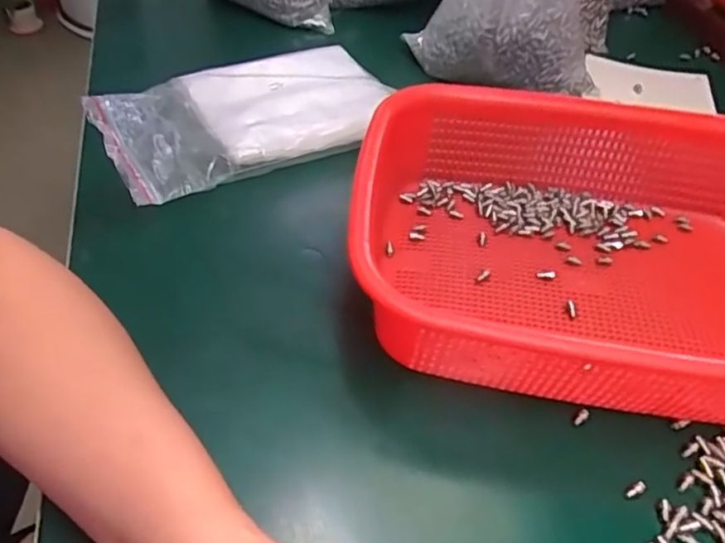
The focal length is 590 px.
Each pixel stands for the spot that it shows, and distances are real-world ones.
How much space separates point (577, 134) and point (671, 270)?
0.106m

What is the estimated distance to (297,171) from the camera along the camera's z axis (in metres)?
0.441

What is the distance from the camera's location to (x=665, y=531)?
11.08 inches

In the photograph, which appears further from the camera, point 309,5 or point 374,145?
point 309,5

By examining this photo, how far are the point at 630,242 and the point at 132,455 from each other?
0.328m

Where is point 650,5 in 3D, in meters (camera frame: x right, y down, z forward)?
(0.300, -0.278, 0.640)

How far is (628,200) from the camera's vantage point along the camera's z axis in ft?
1.400

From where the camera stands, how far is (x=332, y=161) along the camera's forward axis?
453 millimetres

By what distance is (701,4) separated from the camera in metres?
0.637

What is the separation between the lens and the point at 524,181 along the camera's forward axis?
1.405 ft

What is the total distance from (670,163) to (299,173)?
253 millimetres

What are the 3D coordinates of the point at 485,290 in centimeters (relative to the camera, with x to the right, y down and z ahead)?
(7.4, 1.2, 36.3)

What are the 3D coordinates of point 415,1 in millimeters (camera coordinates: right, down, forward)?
(54, -281, 617)

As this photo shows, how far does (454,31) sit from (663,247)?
23.4 centimetres

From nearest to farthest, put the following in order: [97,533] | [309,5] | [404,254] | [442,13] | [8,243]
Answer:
[97,533] < [8,243] < [404,254] < [442,13] < [309,5]

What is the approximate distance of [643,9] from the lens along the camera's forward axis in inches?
25.19

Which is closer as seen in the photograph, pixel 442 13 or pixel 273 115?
pixel 273 115

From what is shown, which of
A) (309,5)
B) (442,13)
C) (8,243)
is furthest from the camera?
(309,5)

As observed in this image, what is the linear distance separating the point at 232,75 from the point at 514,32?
233mm

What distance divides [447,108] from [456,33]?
0.130m

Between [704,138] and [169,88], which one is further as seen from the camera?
[169,88]

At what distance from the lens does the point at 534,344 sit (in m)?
0.262

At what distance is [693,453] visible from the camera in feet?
1.012
